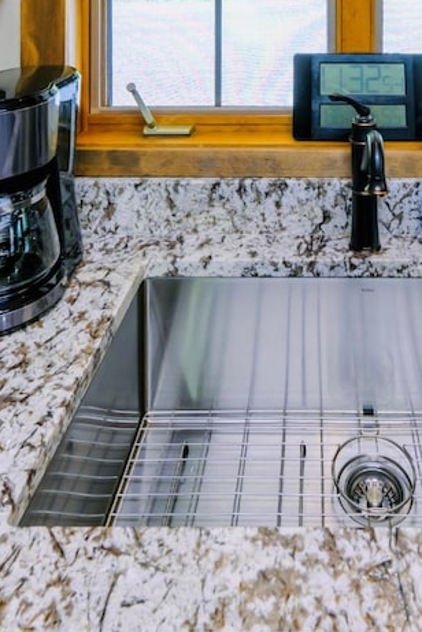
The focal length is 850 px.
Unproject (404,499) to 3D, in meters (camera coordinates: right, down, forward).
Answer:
(0.24, 0.23, 1.07)

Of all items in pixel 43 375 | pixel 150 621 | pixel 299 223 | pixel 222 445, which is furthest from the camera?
pixel 299 223

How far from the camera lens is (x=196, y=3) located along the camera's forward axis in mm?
1638

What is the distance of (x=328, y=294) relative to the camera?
135 centimetres

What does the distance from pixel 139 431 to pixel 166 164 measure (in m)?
0.49

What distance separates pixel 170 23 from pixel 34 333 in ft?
2.69

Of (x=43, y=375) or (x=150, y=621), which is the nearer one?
(x=150, y=621)

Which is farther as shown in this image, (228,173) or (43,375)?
(228,173)

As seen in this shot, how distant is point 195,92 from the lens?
167 centimetres

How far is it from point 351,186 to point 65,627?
3.17 ft

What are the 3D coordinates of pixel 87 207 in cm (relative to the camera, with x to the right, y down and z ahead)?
(-22, -20, 153)

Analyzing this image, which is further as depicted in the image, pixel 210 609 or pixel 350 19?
pixel 350 19

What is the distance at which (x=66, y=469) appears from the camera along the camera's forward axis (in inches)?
38.1

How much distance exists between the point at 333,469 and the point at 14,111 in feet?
2.01

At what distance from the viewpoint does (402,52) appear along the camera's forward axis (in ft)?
5.23

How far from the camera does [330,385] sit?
1.33 meters

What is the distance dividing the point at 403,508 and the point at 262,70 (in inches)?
37.0

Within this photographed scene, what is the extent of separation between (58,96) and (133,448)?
0.51 m

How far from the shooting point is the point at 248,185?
4.93 ft

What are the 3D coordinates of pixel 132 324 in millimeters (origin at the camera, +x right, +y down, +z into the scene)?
(-118, 11, 1321)

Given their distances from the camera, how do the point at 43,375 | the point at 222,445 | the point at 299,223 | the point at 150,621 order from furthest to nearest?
the point at 299,223
the point at 222,445
the point at 43,375
the point at 150,621

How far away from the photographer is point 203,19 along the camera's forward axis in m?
1.64

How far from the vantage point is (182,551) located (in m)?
0.70
